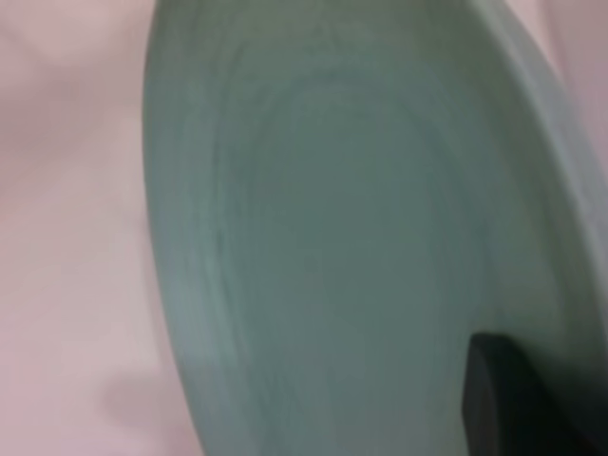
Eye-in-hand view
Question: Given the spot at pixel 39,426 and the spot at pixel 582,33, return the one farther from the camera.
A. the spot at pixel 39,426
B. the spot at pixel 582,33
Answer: B. the spot at pixel 582,33

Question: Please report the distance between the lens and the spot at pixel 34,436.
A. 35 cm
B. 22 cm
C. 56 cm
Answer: A. 35 cm

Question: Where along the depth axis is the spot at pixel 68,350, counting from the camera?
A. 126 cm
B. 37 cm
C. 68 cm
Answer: B. 37 cm

